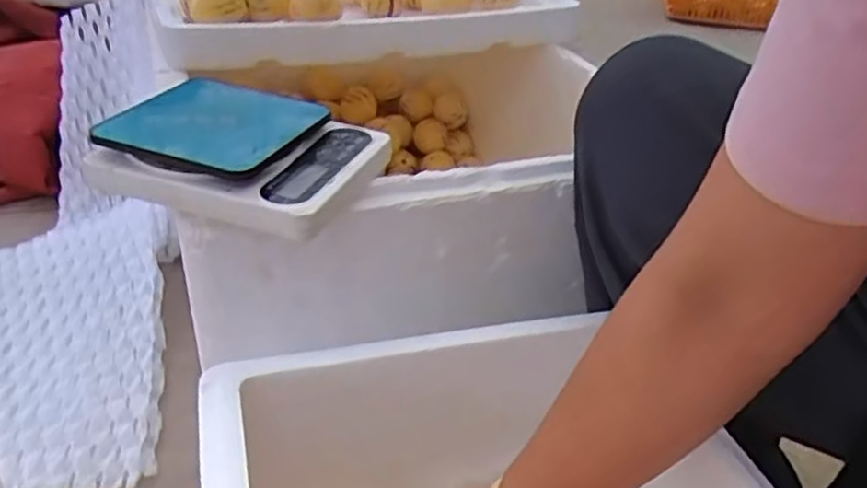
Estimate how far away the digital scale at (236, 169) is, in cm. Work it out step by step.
Edges: (99, 123), (365, 188)
True size ≈ 19.2 cm
Apparent size = √((365 - 99)² + (188 - 123)²) = 274 px
Focal length ≈ 720 px
Distance = focal length · true size / apparent size = 720 · 19.2 / 274 = 50.5 cm
